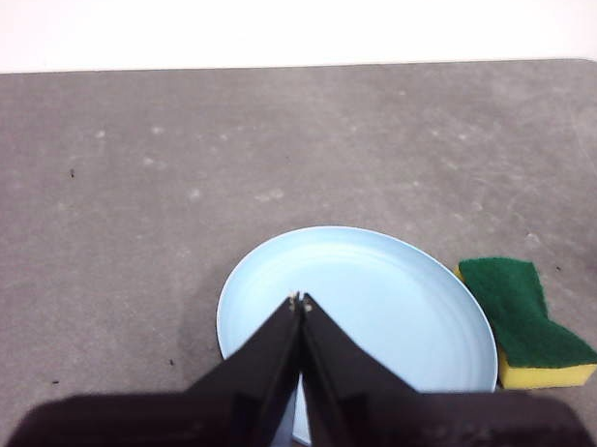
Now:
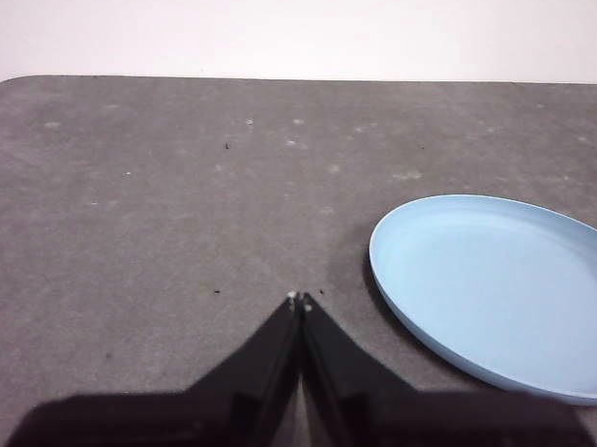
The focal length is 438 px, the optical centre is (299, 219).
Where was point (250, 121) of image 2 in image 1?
[101, 134]
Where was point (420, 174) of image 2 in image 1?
[282, 193]
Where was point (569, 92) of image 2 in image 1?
[429, 74]
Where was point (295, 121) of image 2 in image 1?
[154, 130]
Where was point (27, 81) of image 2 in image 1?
out of view
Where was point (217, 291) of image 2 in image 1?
[55, 382]
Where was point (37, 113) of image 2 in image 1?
out of view
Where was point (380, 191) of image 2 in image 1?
[241, 218]
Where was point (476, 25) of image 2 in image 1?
[340, 8]
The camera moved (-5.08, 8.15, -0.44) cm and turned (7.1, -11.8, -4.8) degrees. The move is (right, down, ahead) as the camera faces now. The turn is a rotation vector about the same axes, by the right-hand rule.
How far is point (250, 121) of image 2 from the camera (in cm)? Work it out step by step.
In image 1: (101, 134)
Lens distortion: small
Corrected for the turn = (101, 134) rotated by (-7.1, 11.8, 4.8) degrees = (209, 182)
Disparity in y = 182 - 121 = 61 px
Pixels from centre = 182 - 219 = -37 px
Depth = (focal length * move down - pixels from centre * move ahead) / disparity = (438 * 8.15 - (-37) * (-0.44)) / 61 = (3569.7 - 16.28) / 61 = 3553.42 / 61 = 58.3 cm
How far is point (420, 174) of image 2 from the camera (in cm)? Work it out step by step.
In image 1: (282, 193)
Lens distortion: small
Corrected for the turn = (282, 193) rotated by (-7.1, 11.8, 4.8) degrees = (373, 250)
Disparity in y = 250 - 174 = 76 px
Pixels from centre = 250 - 219 = 31 px
Depth = (focal length * move down - pixels from centre * move ahead) / disparity = (438 * 8.15 - 31 * (-0.44)) / 76 = (3569.7 - (-13.64)) / 76 = 3583.34 / 76 = 47.1 cm
